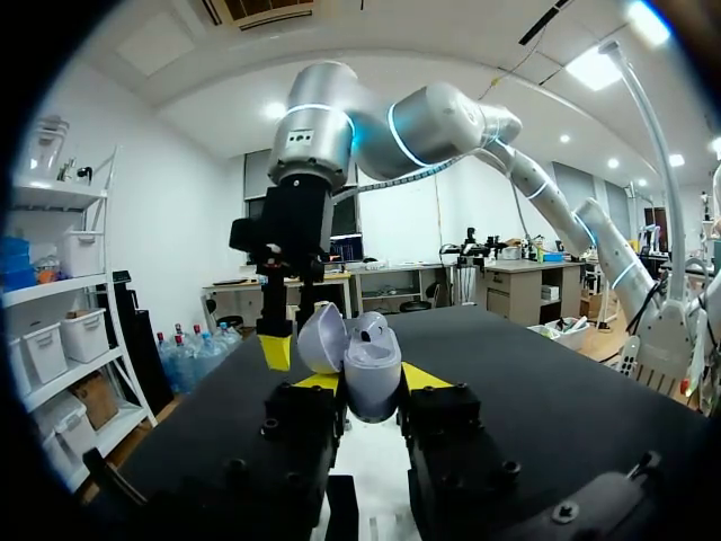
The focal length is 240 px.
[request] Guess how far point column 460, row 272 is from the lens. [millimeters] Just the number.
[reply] 2391
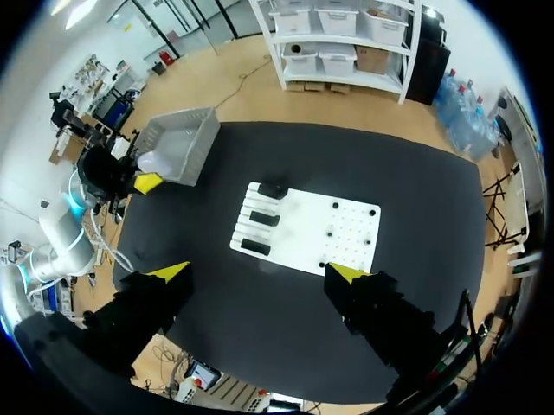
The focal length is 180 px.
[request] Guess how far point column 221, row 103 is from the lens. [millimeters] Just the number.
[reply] 1751
